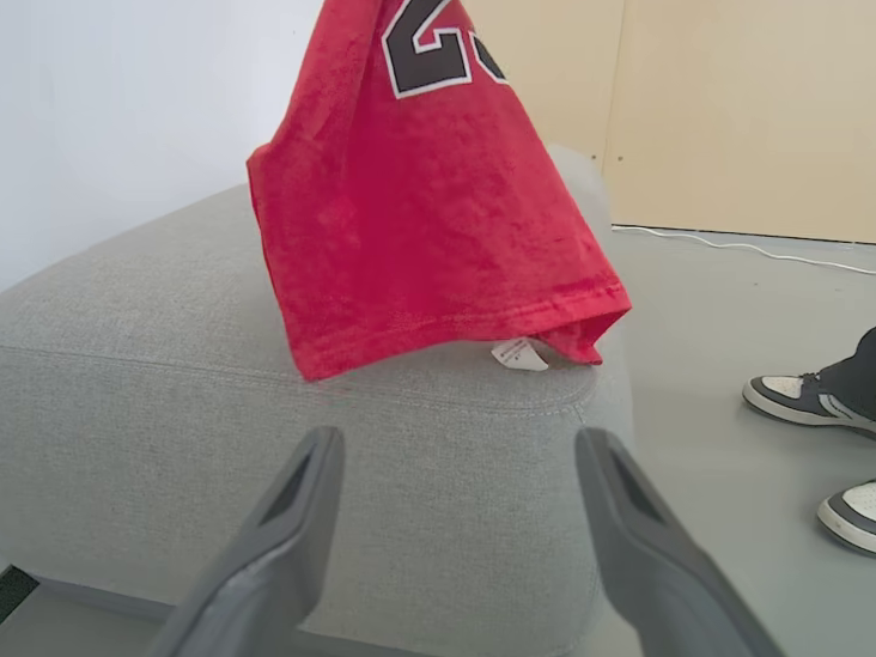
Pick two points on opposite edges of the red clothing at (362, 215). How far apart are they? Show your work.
Physical span ≈ 16.4 cm
Edges: (268, 269), (530, 122)
Span in the image = √((530 - 268)² + (269 - 122)²) = 300 px
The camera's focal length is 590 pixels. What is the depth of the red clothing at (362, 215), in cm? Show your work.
Depth = focal length · physical span / span in the image = 590 · 16.4 / 300 = 32.3 cm
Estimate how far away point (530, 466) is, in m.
0.37
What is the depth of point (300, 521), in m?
0.08
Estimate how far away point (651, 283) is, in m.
1.62
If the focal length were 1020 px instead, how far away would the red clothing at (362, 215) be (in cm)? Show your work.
Depth = focal length · physical span / span in the image = 1020 · 16.4 / 300 = 55.8 cm
